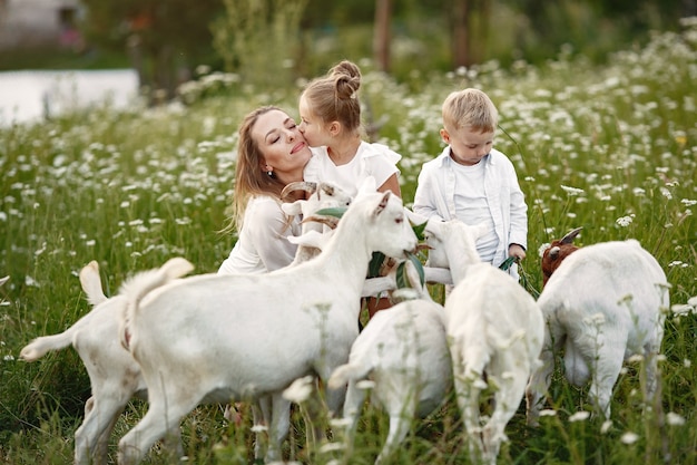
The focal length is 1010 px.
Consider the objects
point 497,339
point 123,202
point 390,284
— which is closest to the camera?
point 497,339

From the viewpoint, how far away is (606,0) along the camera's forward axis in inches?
822

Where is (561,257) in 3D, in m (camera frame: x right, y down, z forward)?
(1.00, 0.12, 4.75)

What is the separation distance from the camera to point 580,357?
13.6 feet

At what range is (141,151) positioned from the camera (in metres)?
10.1

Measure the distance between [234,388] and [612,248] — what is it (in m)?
1.68

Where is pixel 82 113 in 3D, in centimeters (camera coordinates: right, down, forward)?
(-331, -149, 1259)

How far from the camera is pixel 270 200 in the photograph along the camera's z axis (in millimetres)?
5156

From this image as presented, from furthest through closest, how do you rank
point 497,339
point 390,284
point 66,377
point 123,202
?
point 123,202 → point 66,377 → point 390,284 → point 497,339

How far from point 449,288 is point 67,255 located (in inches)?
112

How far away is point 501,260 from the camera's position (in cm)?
505

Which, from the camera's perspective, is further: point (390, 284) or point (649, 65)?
point (649, 65)

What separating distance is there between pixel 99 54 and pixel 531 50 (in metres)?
15.9

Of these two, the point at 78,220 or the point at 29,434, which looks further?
the point at 78,220

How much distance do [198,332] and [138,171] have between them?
4970 mm

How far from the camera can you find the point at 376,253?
181 inches

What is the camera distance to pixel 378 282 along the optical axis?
14.6ft

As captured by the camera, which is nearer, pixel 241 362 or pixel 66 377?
pixel 241 362

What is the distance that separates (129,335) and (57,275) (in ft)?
8.48

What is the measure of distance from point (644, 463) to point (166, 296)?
1.87 metres

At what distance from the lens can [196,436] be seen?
15.7 feet

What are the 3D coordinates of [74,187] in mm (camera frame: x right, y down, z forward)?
(-2287, -371, 8406)

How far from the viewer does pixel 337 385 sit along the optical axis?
11.4ft
